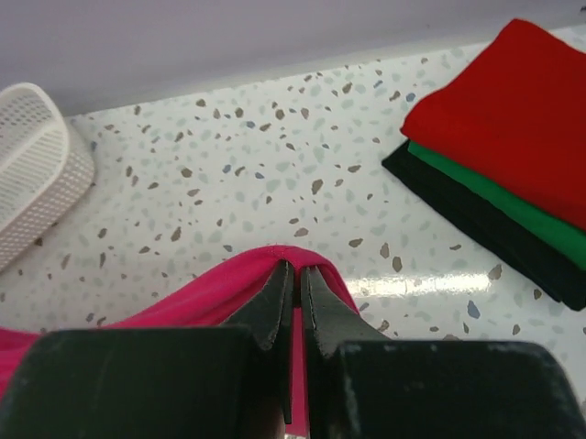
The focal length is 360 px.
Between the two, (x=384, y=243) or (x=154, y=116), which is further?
(x=154, y=116)

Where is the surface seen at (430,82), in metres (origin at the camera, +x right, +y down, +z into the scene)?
(0.199, -0.197, 0.516)

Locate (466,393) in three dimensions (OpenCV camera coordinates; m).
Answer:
(0.015, 0.015, 0.030)

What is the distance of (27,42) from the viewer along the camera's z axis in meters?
0.56

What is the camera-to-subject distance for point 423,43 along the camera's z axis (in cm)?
54.0

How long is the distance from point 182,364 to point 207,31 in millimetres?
600

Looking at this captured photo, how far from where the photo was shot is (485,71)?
40.5 cm

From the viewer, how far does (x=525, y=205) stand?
0.35 meters

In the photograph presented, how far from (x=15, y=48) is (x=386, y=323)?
69.4cm

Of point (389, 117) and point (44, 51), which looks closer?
point (389, 117)

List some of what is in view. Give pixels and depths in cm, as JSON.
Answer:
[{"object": "red shirt", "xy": [513, 109], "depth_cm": 37.3}, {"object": "green shirt", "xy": [494, 202], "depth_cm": 37.2}, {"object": "black shirt", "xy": [477, 227], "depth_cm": 42.4}]

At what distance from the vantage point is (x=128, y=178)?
61.3 centimetres

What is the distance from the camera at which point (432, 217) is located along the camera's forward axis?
18.28 inches

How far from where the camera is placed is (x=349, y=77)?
1.816 feet

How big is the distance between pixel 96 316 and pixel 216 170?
0.955 feet

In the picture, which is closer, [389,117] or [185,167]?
[389,117]

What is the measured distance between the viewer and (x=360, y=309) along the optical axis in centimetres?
45.7
